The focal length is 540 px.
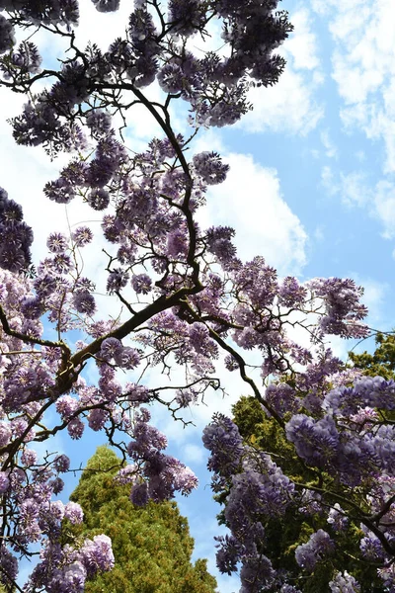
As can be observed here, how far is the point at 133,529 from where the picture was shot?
14.2 meters

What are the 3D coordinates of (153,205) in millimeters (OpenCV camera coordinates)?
(-441, -916, 5461)

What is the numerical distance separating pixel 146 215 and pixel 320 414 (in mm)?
2670

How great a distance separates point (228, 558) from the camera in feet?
15.0

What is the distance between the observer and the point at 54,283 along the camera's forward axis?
19.1 feet

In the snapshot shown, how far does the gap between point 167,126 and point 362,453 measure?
315 centimetres

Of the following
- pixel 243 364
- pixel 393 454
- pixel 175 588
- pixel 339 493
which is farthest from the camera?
pixel 175 588

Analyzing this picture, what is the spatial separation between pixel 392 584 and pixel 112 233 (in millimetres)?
4446

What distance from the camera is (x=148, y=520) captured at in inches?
585

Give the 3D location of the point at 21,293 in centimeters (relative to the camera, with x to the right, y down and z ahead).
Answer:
(-302, -6, 933)

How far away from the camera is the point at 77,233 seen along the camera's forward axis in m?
6.57

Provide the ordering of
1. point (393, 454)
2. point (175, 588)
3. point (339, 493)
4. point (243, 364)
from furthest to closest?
point (175, 588) > point (243, 364) > point (339, 493) > point (393, 454)

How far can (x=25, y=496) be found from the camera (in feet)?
20.3

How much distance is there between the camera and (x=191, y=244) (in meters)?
5.74

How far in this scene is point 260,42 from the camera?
172 inches

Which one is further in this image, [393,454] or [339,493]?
[339,493]

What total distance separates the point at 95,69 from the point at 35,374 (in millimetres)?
3151

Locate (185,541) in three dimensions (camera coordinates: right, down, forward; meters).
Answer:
(-0.34, 6.69, 14.91)

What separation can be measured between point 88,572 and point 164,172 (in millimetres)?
4459

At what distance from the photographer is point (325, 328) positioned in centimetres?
625

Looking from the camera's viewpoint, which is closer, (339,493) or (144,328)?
(339,493)

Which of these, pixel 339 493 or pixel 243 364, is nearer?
pixel 339 493

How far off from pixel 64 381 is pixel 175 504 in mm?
11057
